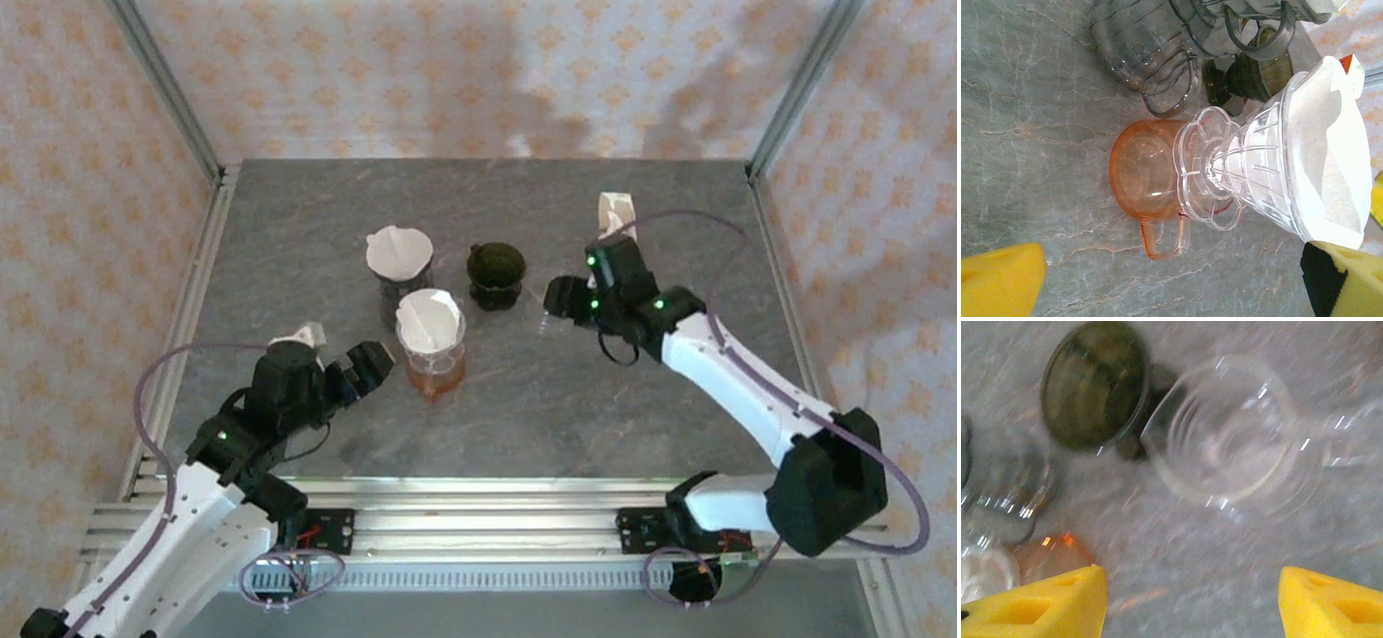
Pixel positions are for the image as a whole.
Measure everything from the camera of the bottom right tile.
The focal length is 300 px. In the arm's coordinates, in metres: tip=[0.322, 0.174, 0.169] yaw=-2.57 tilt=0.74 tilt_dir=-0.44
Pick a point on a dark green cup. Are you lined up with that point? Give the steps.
Dark green cup: pixel (1093, 384)
Where the gripper would land if it went straight down: (1279, 542)
Gap right in the picture ≈ -0.143 m
Gap up in the picture ≈ 0.135 m
Picture right, in the arm's axes = (cos(yaw), sin(yaw)) = (cos(-2.57), sin(-2.57)) = (-0.841, -0.541)
Picture up, in the arm's axes = (-sin(yaw), cos(yaw)) = (0.541, -0.841)
Move = gap right × picture right + gap up × picture up = -0.143 × (-0.841, -0.541) + 0.135 × (0.541, -0.841) = (0.193, -0.036) m
New position = tip + move = (0.322, 0.174) + (0.193, -0.036) = (0.515, 0.138) m
Distance to move = √(0.193² + (-0.036)²) = 0.196 m
Lined up (within 0.02 m)? 0.196 ≥ 0.02, so no
